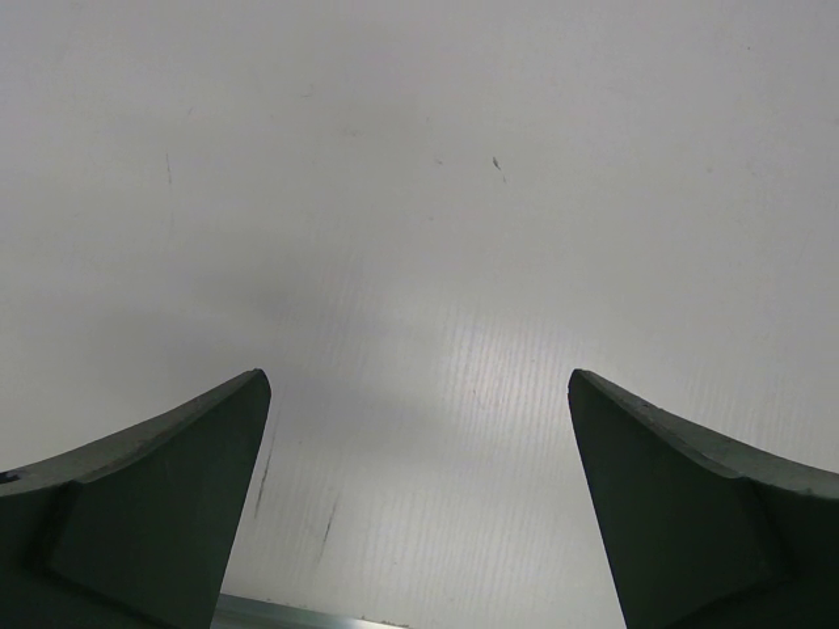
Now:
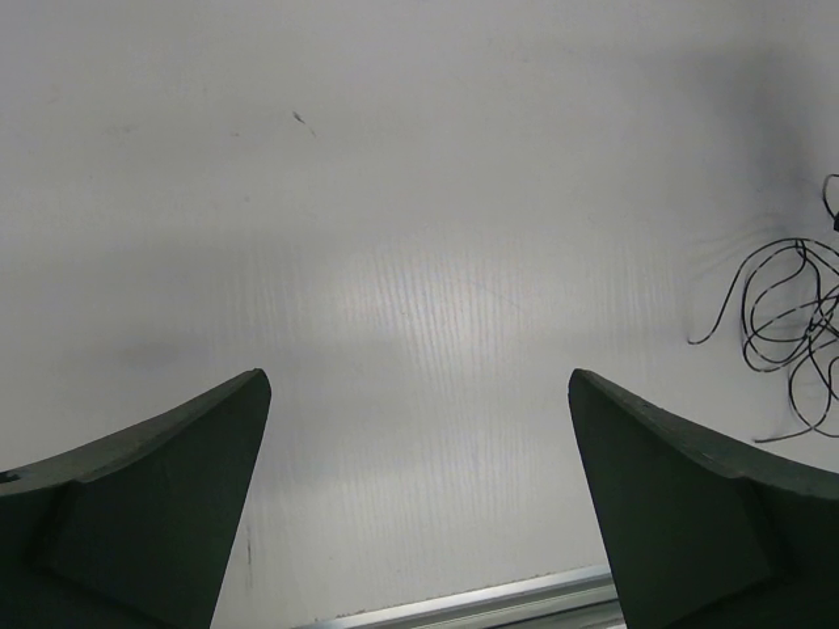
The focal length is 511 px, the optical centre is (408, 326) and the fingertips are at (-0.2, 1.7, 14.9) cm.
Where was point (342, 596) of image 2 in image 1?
[393, 604]
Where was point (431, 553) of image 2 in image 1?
[487, 594]
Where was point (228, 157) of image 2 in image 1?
[427, 179]
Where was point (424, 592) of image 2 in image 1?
out of view
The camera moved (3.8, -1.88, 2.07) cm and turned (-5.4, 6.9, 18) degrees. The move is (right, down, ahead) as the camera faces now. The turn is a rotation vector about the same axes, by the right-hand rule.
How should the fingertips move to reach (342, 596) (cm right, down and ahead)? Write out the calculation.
Match in image 1: (393, 604)
Lens distortion: small
With the camera's turn undone = (393, 604) rotated by (5.4, -6.9, -18) degrees = (410, 546)
Disparity in x = 410 - 342 = 68 px
Pixels from centre = 410 - 408 = 2 px
Depth = (focal length * move right - pixels from centre * move ahead) / disparity = (511 * 3.8 - 2 * 2.07) / 68 = (1941.8 - 4.14) / 68 = 1937.66 / 68 = 28.5 cm
Right of the camera ≈ -3.6 cm
Down from the camera ≈ 15.2 cm
Offset = (right, down, depth) - fingertips = (-3.6, 15.2, 28.5) - (-0.2, 1.7, 14.9) = (-3.4, 13.5, 13.6) cm
If I closed now, would that point be between the fingertips? no
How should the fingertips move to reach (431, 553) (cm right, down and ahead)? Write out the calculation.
Match in image 1: (487, 594)
Lens distortion: small
With the camera's turn undone = (487, 594) rotated by (5.4, -6.9, -18) degrees = (491, 506)
Disparity in x = 491 - 431 = 60 px
Pixels from centre = 491 - 408 = 83 px
Depth = (focal length * move right - pixels from centre * move ahead) / disparity = (511 * 3.8 - 83 * 2.07) / 60 = (1941.8 - 171.81) / 60 = 1769.99 / 60 = 29.5 cm
Right of the camera = (x - centre x) * depth / focal length = (431 - 408) * 29.5 / 511 = 1.3 cm
Down from the camera = (y - centre y) * depth / focal length = (553 - 326) * 29.5 / 511 = 13.1 cm
Offset = (right, down, depth) - fingertips = (1.3, 13.1, 29.5) - (-0.2, 1.7, 14.9) = (1.5, 11.4, 14.6) cm
If I closed now, would that point be between the fingertips? no
